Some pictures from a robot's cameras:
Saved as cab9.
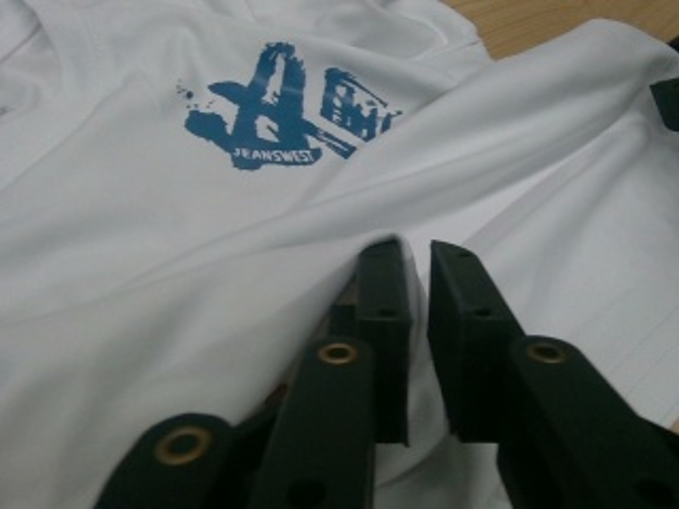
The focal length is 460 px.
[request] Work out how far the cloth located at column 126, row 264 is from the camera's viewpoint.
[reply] 13.9 cm
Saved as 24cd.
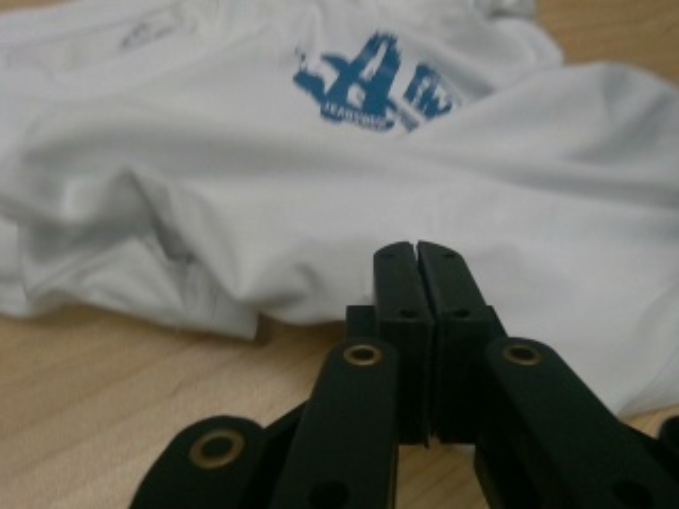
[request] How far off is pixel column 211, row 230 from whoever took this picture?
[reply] 13.0 cm
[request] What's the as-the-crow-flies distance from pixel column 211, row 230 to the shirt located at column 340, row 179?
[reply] 6.3 cm
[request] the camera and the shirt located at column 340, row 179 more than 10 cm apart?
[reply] yes
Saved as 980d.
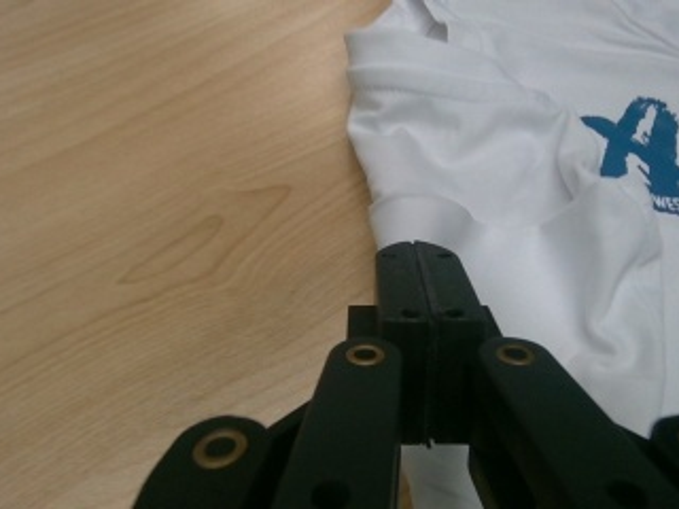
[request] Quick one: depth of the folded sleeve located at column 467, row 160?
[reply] 16.1 cm
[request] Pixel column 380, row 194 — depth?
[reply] 14.9 cm
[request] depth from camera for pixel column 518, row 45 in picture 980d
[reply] 19.8 cm
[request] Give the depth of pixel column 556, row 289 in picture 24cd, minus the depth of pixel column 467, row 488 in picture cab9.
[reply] 6.0 cm
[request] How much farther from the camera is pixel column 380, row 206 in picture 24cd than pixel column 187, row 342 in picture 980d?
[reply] 3.8 cm
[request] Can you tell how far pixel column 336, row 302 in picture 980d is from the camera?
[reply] 14.0 cm
